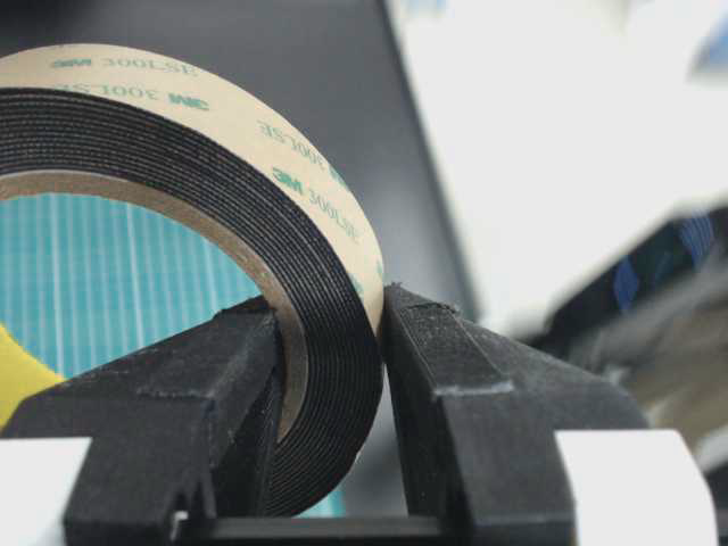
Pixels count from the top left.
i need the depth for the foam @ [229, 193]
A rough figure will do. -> 0.12 m
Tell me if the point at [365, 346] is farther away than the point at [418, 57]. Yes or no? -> no
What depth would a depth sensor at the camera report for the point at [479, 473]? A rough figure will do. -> 0.07 m
